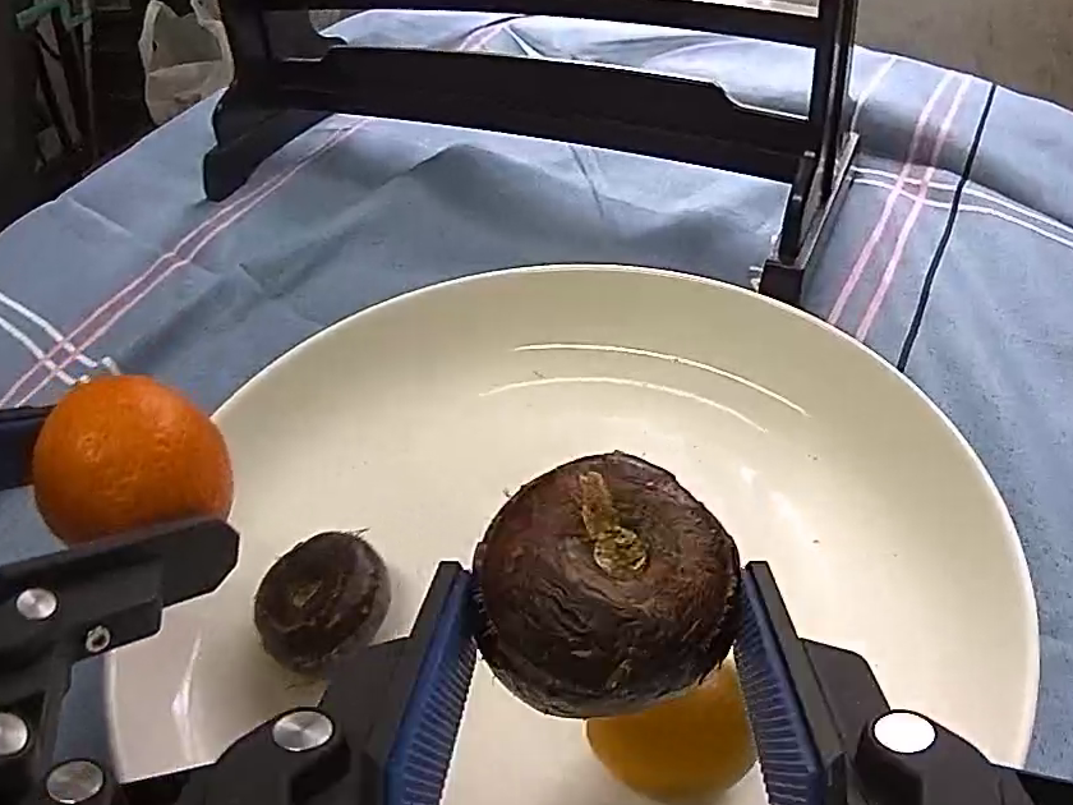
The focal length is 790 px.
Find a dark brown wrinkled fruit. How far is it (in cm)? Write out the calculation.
Position in the image: (608, 582)
Edges: (482, 597), (739, 577)
Apparent size = √((739 - 482)² + (597 - 577)²) = 258 px
True size ≈ 3.8 cm
Distance from the camera = focal length × true size / apparent size = 790 × 3.8 / 258 = 11.6 cm
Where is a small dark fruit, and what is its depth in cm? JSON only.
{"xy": [321, 602], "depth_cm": 19.6}
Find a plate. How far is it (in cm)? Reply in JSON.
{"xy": [857, 409], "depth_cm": 24.6}
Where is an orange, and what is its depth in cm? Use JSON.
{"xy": [130, 458], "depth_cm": 13.2}
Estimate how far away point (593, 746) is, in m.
0.17
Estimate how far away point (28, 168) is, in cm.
149.0
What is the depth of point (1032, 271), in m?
0.34
